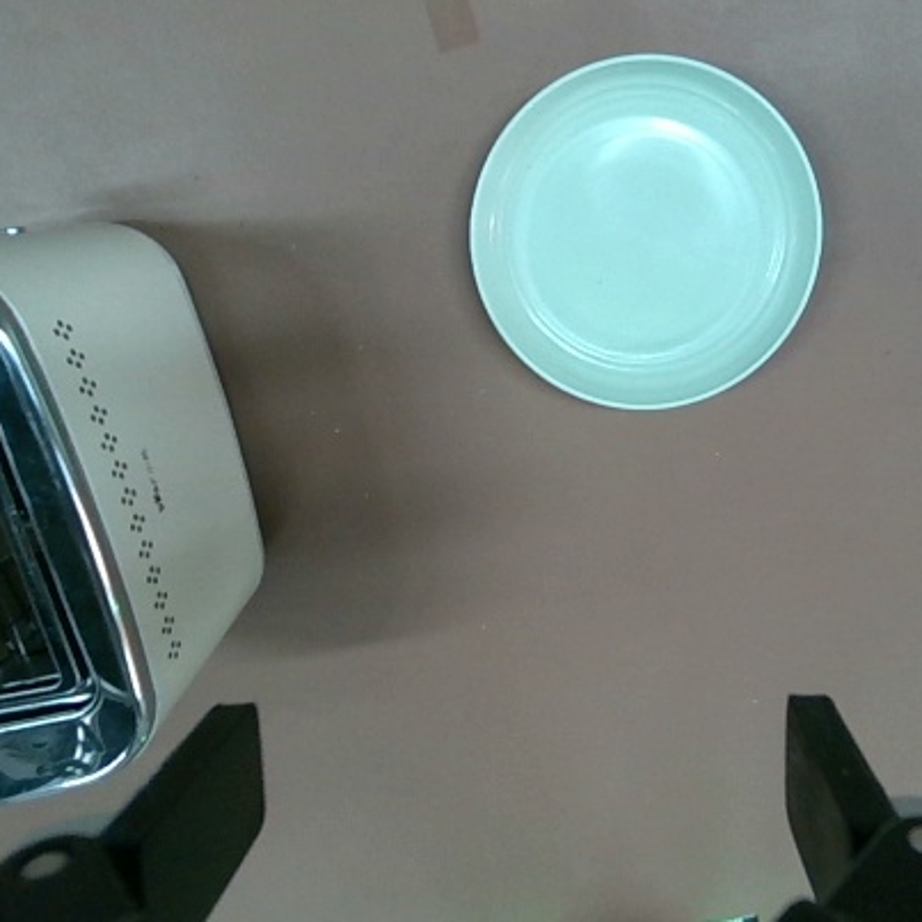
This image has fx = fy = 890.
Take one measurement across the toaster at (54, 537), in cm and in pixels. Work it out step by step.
Real span ≈ 26.0 cm
Endpoints: (54, 229), (54, 790)
Span in pixels = 790 - 229 = 561 px
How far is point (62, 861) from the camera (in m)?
0.103
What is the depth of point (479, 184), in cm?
49.0
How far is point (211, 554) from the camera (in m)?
0.469
